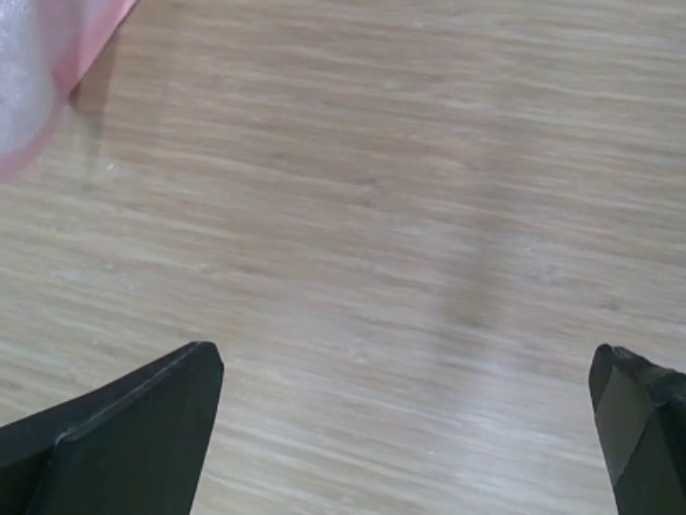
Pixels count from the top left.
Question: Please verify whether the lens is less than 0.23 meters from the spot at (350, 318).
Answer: Nope

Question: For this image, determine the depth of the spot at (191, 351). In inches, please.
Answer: 5.5 inches or so.

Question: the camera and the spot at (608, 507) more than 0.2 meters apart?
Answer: Yep

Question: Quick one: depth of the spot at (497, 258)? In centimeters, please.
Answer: Close to 33.8 centimeters.

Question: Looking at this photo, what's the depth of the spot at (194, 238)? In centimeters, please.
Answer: It's 40.2 centimeters away.

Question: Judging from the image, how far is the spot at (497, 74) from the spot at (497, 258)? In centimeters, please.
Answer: About 9.7 centimeters.

